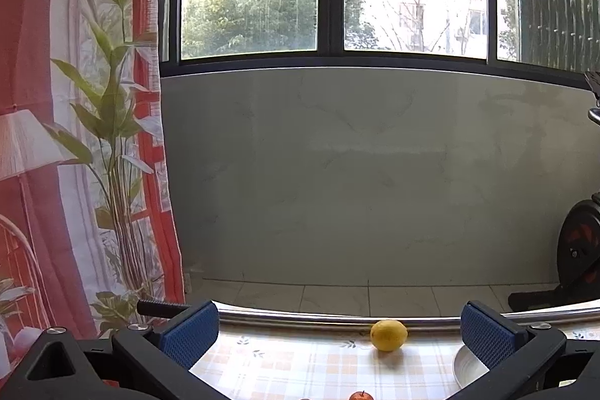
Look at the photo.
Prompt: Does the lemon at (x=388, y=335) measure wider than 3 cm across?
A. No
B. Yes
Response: B.

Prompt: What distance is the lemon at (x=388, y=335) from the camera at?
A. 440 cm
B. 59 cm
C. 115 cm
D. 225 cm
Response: B.

